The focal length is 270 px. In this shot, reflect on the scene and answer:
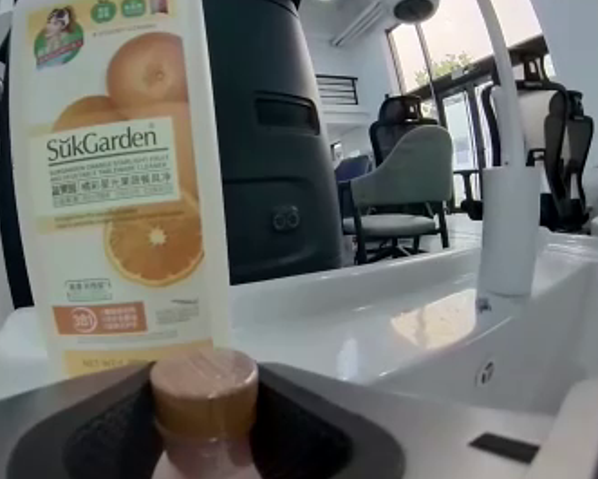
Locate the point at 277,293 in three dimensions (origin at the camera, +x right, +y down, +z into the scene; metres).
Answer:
(-0.016, 0.042, 0.215)

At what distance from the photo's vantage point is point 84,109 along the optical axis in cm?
7.7

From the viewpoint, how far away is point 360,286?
0.794 feet

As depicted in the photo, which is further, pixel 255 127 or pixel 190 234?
pixel 255 127

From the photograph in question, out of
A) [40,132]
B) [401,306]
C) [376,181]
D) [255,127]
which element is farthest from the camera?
[376,181]

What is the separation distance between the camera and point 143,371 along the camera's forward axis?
7.5 cm

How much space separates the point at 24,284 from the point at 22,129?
0.256m

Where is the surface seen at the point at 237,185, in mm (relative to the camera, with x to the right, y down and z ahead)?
(-77, -71, 348)

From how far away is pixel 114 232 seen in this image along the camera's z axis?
89mm

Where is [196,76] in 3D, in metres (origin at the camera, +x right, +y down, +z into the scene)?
(-0.038, -0.067, 0.096)

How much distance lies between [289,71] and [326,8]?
21.837 ft

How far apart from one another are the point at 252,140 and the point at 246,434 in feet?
1.129

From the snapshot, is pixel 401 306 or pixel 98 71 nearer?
pixel 98 71

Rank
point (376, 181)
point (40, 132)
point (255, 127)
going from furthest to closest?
point (376, 181) > point (255, 127) > point (40, 132)

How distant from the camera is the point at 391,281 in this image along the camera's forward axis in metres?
0.255

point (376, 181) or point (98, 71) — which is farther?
point (376, 181)

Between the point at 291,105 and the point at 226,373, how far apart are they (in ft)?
1.331

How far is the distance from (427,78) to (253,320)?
6361 mm

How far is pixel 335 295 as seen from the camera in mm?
230

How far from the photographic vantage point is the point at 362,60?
5.893m

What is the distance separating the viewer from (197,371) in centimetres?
8.0

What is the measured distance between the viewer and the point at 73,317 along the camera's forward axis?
0.086m

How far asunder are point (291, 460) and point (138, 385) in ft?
0.176
